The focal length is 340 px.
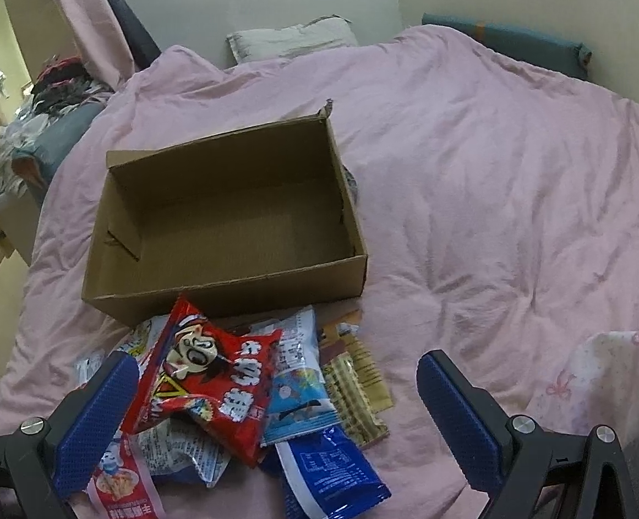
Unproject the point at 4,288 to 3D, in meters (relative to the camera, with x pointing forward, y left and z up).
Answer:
(1.261, 1.721, -0.168)

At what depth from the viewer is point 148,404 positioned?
17.7cm

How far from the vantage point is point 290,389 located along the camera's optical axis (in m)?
0.23

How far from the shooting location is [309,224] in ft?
1.34

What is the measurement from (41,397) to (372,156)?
0.59m

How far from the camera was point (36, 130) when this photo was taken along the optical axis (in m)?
0.67

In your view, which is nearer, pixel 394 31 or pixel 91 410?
pixel 91 410

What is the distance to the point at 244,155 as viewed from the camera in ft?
1.25

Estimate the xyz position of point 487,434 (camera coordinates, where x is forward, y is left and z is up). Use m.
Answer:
(0.066, -0.042, -0.041)

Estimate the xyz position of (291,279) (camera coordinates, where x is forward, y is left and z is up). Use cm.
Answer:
(28.7, 2.4, -1.7)

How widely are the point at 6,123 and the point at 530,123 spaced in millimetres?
3447

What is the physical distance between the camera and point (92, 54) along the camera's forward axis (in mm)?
789

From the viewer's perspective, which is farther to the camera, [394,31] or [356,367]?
[394,31]

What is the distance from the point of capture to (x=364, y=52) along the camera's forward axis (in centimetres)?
105.1

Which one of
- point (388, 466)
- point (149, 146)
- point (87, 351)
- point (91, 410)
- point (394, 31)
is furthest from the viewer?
point (394, 31)

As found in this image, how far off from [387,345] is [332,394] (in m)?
0.07

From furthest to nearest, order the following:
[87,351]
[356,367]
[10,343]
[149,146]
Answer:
[10,343]
[149,146]
[87,351]
[356,367]

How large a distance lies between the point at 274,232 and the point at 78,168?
0.47 m

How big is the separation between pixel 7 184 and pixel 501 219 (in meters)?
1.15

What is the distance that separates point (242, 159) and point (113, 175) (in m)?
0.17

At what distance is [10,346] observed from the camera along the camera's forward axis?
3.181ft

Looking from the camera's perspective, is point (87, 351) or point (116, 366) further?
point (87, 351)

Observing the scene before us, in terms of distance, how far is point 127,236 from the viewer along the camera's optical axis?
37.8 centimetres
